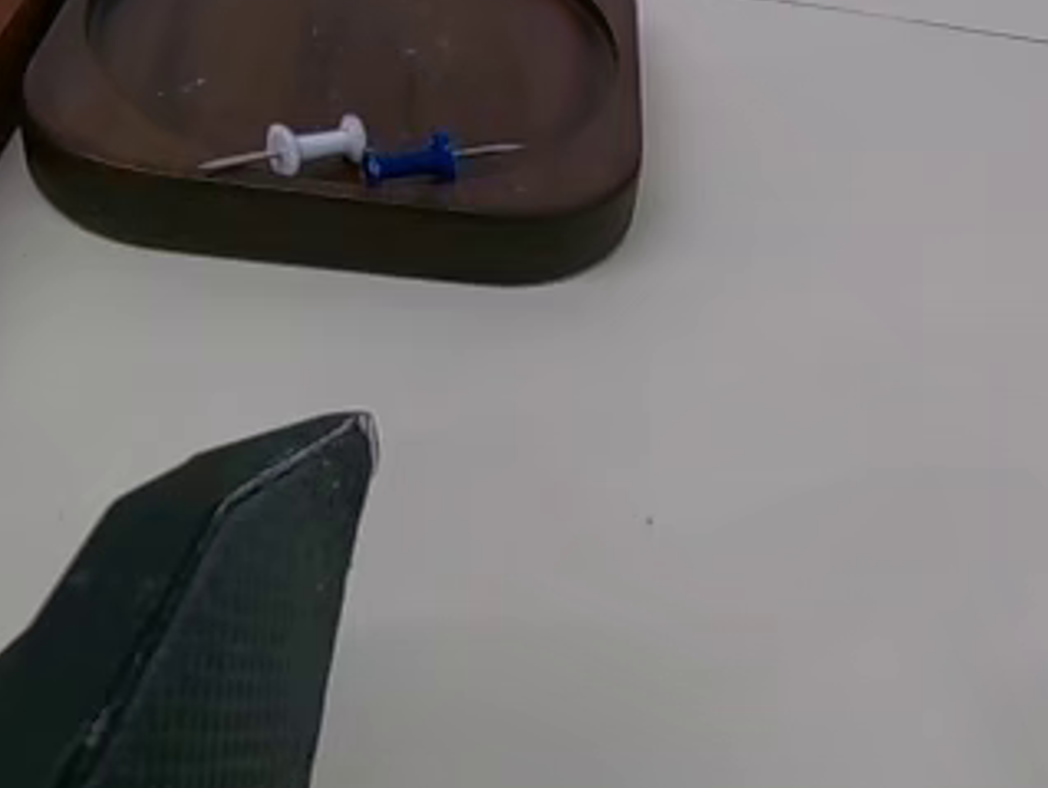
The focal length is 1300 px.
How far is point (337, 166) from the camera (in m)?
0.186
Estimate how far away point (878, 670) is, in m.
0.151
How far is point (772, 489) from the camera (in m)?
0.171
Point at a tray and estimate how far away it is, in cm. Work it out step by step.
Location: (331, 84)
Edges: (39, 48), (645, 115)
Apparent span = sqrt((645 - 39)**2 + (115 - 48)**2) = 610 px
Real span ~ 9.1 cm
Depth = focal length * real span / apparent span = 1300 * 9.1 / 610 = 19.4 cm
